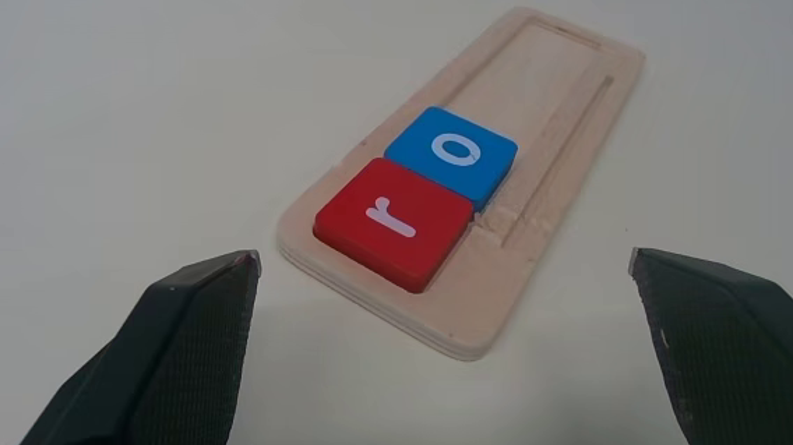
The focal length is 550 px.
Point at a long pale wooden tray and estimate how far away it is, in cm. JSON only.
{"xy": [543, 81], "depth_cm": 19.5}
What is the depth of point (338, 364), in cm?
11.3
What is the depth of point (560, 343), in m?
0.123
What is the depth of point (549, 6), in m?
0.241
